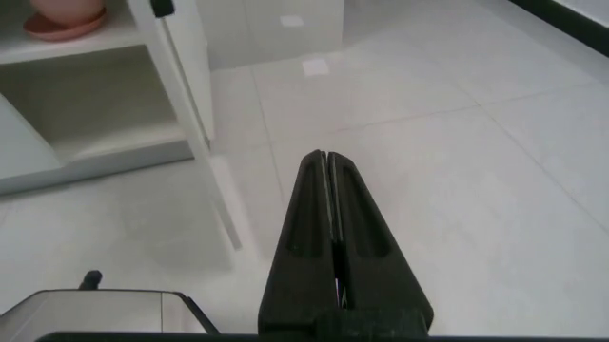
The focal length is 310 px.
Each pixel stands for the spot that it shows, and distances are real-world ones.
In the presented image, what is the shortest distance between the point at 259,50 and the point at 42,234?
95.1cm

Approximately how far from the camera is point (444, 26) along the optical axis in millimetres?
1432

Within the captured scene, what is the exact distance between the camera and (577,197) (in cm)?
86.5

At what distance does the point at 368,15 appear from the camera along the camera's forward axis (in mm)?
1507

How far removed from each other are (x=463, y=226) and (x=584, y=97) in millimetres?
757

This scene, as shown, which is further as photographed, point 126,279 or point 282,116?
point 282,116

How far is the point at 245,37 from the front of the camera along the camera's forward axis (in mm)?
1235

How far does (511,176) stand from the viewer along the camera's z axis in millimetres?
913

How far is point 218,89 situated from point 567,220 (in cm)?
117.7

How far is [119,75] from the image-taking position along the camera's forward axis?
41.50 inches

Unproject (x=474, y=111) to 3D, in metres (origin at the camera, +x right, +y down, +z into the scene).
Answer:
(0.591, -0.208, 1.082)

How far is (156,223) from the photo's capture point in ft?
2.770

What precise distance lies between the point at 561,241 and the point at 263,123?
2.987 ft

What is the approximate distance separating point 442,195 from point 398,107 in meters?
0.372

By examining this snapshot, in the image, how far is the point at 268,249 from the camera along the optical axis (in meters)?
0.790

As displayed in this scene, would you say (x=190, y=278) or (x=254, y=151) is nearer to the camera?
(x=190, y=278)

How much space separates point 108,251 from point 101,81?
23.14 inches

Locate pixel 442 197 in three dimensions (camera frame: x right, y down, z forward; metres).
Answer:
(0.390, 0.072, 0.877)

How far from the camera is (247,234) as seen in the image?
0.821m

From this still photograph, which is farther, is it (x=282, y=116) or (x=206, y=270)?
(x=282, y=116)

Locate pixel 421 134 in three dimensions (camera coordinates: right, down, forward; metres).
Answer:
(0.384, -0.121, 1.024)
